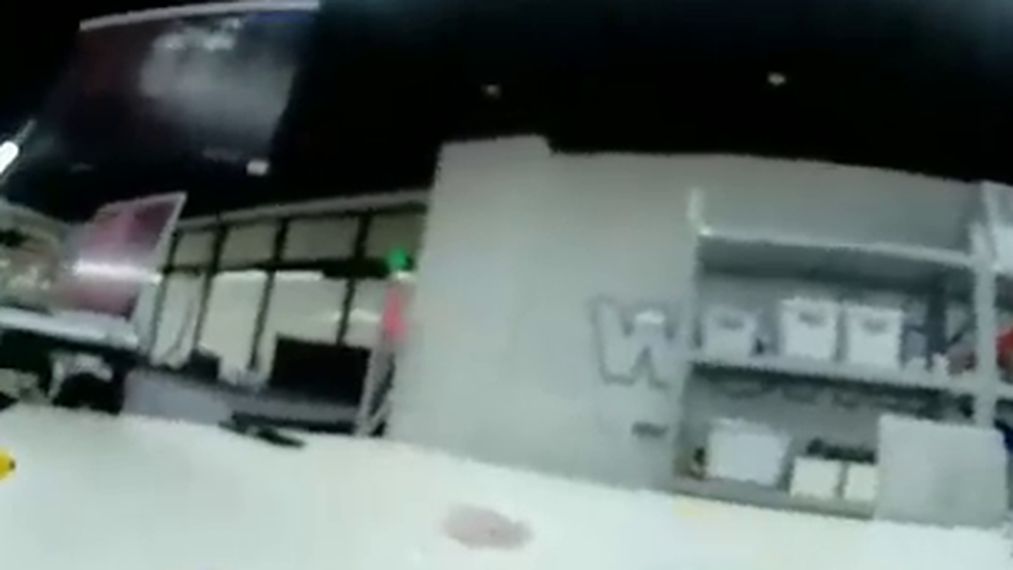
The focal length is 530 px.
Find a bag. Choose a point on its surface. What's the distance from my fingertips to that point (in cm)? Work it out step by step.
Where the fingertips would meet: at (477, 565), depth ~ 12.8 cm
Bag: at (486, 526), depth ~ 50.9 cm
Ahead = object depth - fingertip depth = 50.9 - 12.8 = 38.1 cm
Right of the fingertips ~ 4.2 cm
Down from the fingertips ~ 12.2 cm
Total distance = sqrt(ahead**2 + right**2 + down**2) = sqrt(38.1**2 + 4.2**2 + 12.2**2) = 40.2 cm
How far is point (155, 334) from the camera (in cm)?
513.2
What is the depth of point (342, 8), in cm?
242.0
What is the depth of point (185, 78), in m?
0.79
